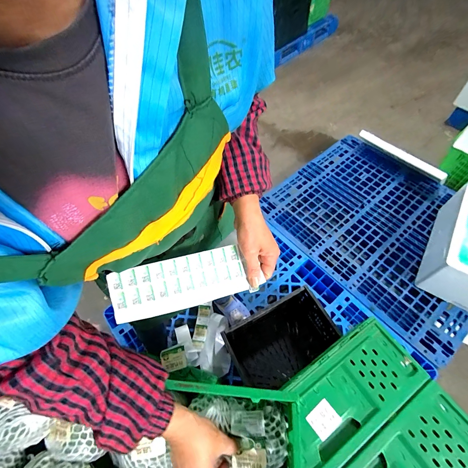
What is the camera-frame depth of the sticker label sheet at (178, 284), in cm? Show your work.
Edge pixels: (110, 300), (243, 268)
Actual size across the view ≈ 21.1 cm
Apparent size = √((243 - 110)² + (300 - 268)²) = 137 px
Focal length ≈ 260 px
Depth = focal length × actual size / apparent size = 260 × 21.1 / 137 = 40.0 cm
